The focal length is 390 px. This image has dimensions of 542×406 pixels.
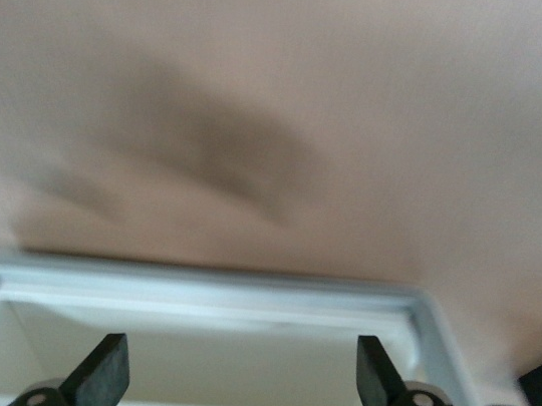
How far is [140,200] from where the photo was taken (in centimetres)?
21.5

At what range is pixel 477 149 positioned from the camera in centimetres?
18.8

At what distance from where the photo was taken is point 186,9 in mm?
153

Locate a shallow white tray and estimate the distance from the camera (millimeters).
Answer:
[204, 292], 235 millimeters

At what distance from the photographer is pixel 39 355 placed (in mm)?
258

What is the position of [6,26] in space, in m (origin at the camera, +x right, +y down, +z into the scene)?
(-0.109, -0.073, 0.159)

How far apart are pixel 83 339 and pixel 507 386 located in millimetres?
343

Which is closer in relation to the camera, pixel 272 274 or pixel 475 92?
pixel 475 92

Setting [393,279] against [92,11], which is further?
[393,279]

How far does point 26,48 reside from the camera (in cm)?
16.4

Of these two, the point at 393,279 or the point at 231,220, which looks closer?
the point at 231,220

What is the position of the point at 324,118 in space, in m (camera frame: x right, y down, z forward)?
(0.025, -0.039, 0.180)

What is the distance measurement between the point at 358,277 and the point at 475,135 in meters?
0.11

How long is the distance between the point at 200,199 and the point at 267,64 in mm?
83

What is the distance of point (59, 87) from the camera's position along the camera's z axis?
6.87 inches

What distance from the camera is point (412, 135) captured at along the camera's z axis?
18.4 centimetres

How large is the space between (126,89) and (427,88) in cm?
13.3

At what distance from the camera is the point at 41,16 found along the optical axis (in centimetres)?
15.6
